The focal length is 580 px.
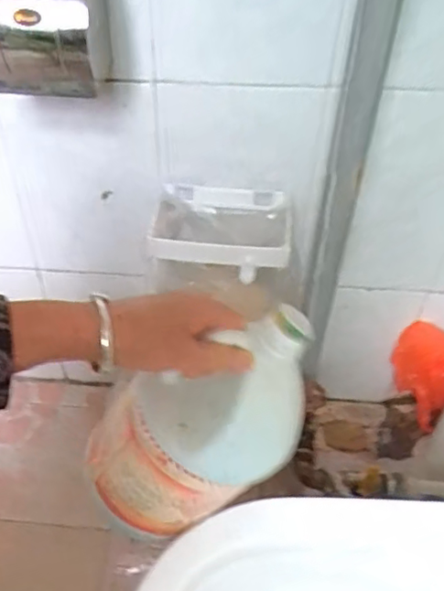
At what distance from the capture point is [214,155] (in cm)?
78.8

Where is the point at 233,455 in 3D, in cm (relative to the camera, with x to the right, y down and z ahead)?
(1.0, 12.9, 45.6)

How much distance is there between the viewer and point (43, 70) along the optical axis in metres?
0.644

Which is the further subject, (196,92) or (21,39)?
(196,92)

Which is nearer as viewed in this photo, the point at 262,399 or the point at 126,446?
the point at 262,399

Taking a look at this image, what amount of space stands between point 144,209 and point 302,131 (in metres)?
0.239

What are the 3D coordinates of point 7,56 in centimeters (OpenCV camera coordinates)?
(-22.7, -25.0, 63.5)

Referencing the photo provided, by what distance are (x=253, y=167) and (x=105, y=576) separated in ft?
2.086

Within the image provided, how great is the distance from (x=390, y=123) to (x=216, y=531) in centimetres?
52.1

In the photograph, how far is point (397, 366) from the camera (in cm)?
96.5

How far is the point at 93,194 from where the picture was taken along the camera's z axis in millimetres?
840

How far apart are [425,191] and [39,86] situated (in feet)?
1.639

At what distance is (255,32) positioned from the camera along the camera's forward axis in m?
0.682

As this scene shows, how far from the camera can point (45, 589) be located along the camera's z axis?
822mm

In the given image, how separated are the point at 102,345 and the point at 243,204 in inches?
18.22

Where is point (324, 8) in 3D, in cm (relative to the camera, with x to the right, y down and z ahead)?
(10.6, -29.8, 66.0)

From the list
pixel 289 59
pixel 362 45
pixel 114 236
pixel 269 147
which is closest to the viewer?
pixel 362 45

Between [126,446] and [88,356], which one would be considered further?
[126,446]

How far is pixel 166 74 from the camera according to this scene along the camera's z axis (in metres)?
0.729

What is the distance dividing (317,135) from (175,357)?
0.442 m

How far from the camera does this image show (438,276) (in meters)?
0.892

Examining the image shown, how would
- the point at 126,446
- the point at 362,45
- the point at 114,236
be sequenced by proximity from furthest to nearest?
the point at 114,236 → the point at 362,45 → the point at 126,446

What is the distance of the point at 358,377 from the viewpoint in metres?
1.080
